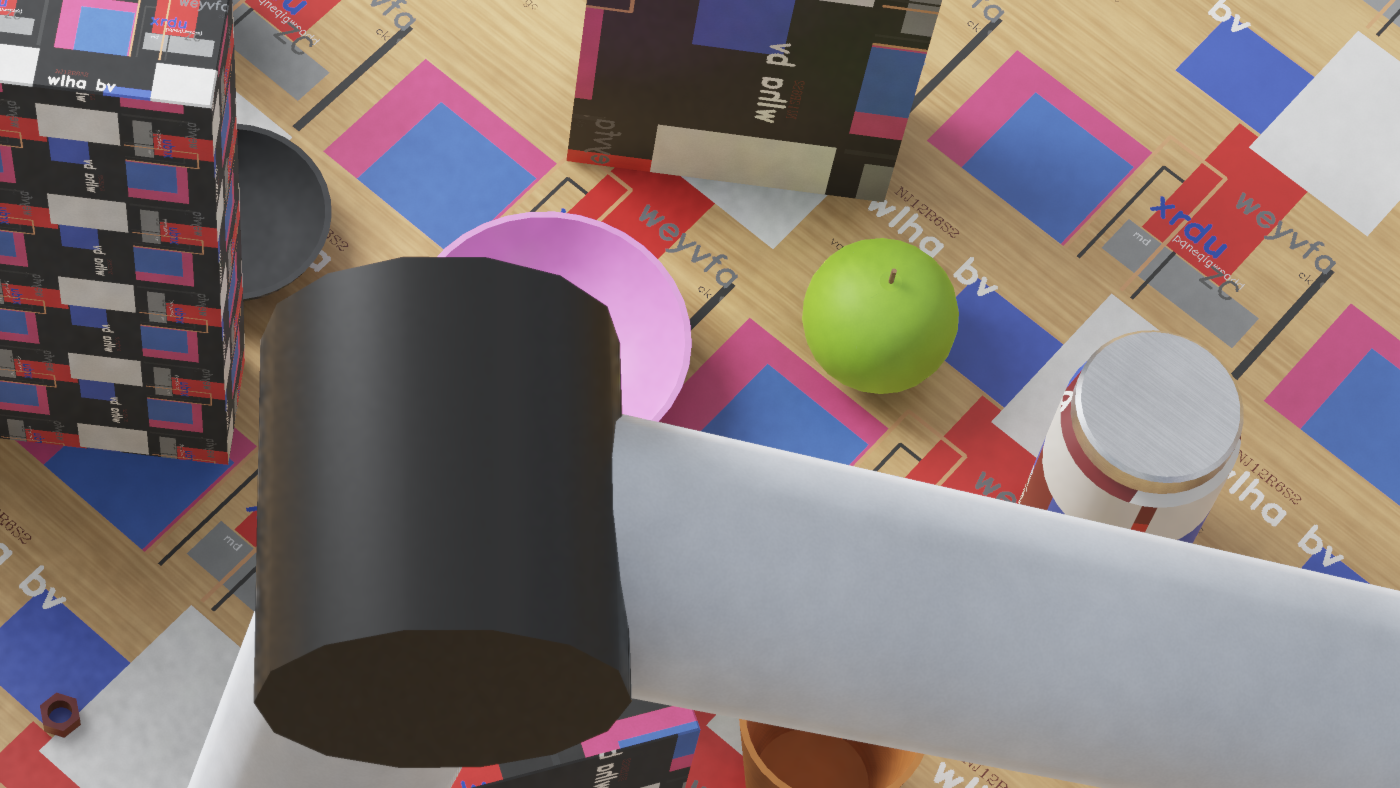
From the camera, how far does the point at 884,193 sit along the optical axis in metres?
1.706

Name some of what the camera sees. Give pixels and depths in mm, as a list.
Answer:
- nut (60, 703): 1552 mm

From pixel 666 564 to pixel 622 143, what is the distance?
80.9 cm

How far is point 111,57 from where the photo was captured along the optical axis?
1345mm

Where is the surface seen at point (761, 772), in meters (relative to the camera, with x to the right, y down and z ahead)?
(0.026, 0.159, 1.486)

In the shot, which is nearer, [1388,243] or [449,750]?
[449,750]

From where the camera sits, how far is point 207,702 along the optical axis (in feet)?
5.132

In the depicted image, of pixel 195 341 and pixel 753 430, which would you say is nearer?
pixel 195 341

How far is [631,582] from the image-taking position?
89.1 cm

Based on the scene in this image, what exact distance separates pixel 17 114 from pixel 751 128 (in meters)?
0.421

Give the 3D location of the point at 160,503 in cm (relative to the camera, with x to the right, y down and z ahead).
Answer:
(-24.5, 5.0, 160.5)

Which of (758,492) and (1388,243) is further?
(1388,243)

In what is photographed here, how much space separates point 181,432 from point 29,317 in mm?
113

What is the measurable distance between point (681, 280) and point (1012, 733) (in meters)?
0.752

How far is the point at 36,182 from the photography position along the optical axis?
1401 mm

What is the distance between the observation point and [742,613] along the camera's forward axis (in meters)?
0.905

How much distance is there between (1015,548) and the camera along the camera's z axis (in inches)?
37.27

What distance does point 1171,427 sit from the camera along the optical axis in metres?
1.519
